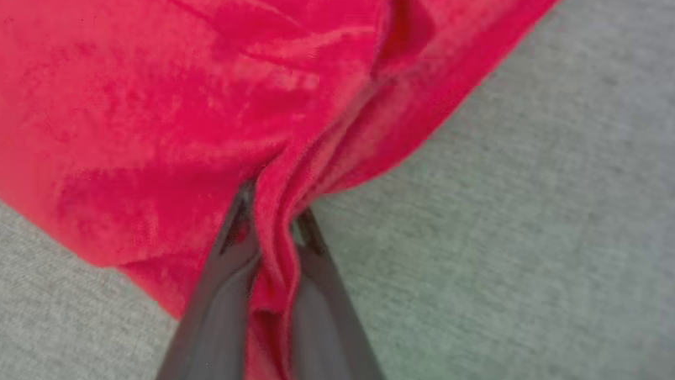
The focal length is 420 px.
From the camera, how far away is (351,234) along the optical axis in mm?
105

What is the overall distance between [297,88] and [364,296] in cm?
5.4

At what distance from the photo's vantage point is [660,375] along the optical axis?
0.111 m

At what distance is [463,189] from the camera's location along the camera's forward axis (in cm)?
10.7

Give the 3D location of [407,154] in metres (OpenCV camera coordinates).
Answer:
(0.017, -0.009, 0.105)

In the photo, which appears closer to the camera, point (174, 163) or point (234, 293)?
point (234, 293)

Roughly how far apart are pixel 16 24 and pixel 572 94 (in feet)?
0.481

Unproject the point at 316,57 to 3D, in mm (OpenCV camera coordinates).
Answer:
(-5, -32, 98)

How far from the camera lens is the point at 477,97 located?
10.7 centimetres

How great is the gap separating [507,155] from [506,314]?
1.51 inches

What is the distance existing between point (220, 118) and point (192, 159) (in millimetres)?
13

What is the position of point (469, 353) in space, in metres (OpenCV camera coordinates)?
(0.032, 0.040, 0.108)

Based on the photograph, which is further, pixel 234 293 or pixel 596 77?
pixel 596 77

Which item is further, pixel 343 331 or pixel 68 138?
pixel 68 138

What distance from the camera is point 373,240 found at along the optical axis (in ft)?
0.347

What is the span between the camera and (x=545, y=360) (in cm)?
10.9

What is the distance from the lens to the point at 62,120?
0.098m

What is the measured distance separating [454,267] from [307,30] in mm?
68

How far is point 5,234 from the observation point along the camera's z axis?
4.00 inches

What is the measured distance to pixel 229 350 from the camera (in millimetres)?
62

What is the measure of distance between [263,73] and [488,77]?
0.182ft
